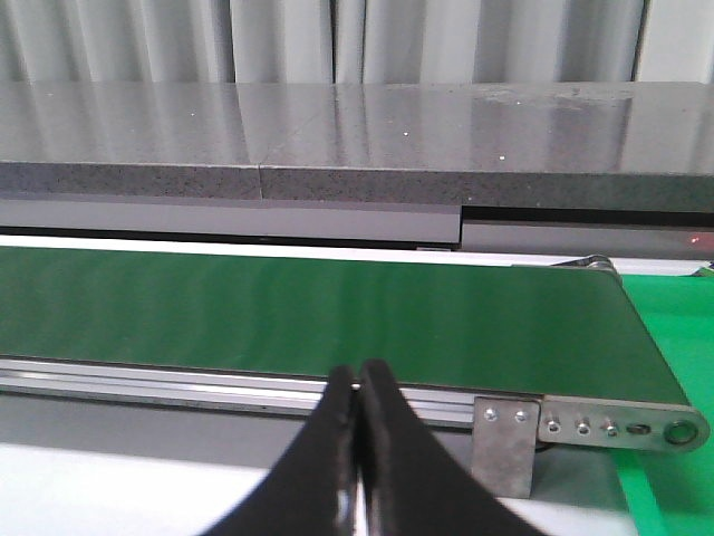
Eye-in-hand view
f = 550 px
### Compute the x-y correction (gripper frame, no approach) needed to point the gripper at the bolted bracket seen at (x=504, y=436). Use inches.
3.1 inches right, then 5.0 inches down.

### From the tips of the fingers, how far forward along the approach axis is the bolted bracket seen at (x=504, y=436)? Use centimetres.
15.1 centimetres.

